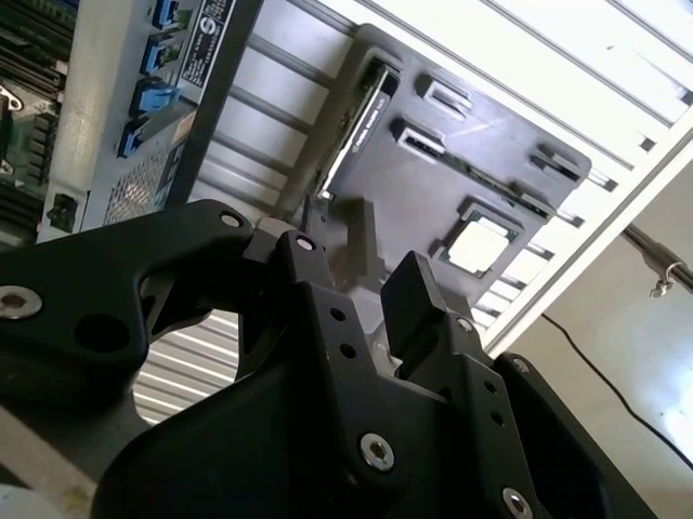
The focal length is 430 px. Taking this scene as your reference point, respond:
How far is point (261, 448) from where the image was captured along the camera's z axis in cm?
6.3

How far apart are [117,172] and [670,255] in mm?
591

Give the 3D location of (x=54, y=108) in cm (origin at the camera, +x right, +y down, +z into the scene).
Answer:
(-21.2, -10.9, 30.9)

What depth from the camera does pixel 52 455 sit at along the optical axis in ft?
0.187

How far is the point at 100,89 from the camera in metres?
0.163

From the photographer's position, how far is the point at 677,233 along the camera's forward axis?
1.348m

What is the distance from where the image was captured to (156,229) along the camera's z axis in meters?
0.092

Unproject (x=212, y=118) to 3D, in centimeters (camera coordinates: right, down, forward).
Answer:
(-9.9, -10.5, 31.9)

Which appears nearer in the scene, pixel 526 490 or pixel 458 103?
pixel 526 490

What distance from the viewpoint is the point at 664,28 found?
11.97 inches

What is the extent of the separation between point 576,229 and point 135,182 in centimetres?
35.9

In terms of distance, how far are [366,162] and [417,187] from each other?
48 mm

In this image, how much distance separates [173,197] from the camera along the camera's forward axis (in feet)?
1.143

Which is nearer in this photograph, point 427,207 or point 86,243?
point 86,243

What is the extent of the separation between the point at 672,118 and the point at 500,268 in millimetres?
178

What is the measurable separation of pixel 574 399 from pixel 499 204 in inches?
68.14

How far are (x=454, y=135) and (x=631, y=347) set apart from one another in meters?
1.705

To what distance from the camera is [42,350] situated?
5.7cm

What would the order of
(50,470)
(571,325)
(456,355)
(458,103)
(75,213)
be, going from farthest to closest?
(571,325), (458,103), (75,213), (456,355), (50,470)

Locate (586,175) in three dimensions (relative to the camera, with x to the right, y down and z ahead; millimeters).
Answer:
(187, -64, 329)

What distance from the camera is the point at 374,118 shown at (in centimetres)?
25.9

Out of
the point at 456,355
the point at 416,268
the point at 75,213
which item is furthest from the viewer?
the point at 75,213

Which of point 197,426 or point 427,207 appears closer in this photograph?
point 197,426
